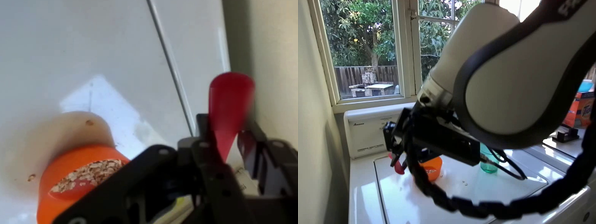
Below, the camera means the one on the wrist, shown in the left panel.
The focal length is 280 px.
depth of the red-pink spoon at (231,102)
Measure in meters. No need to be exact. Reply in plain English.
I'd say 0.14 m.
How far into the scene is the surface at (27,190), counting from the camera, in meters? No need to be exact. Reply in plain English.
I'd estimate 0.33 m.
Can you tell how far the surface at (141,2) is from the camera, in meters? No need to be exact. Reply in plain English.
The camera is 0.27 m from the surface at (141,2).
